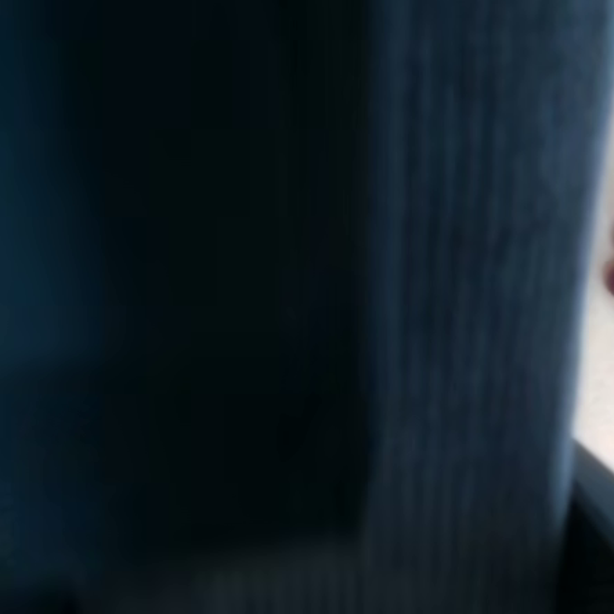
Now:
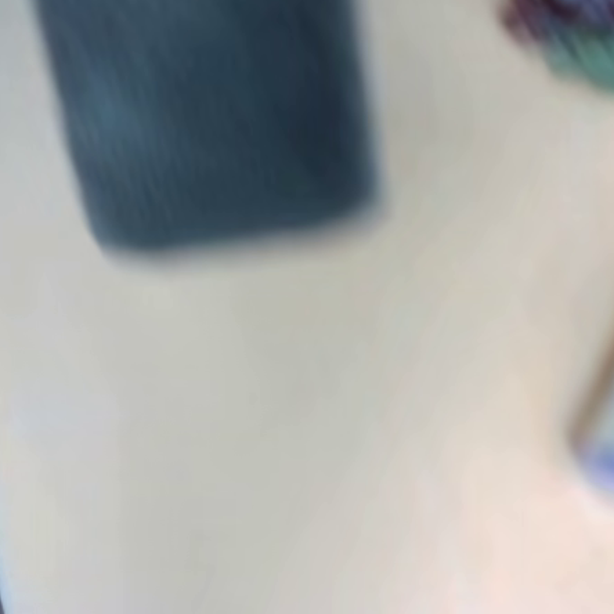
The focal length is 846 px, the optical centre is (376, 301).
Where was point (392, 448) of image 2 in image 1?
out of view
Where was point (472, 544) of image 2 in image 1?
out of view
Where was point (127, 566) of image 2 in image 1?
out of view
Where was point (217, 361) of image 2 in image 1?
out of view
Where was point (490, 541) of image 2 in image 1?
out of view
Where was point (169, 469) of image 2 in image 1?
out of view
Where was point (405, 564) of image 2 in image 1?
out of view
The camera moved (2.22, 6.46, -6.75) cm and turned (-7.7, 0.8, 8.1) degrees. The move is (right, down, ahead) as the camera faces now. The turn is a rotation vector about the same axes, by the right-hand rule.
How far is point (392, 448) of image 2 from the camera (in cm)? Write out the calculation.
Match in image 1: out of view, so can't triangulate
Estimated depth ≈ 40.1 cm
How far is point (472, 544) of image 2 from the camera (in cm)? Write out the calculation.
Match in image 1: out of view, so can't triangulate
Estimated depth ≈ 40.0 cm
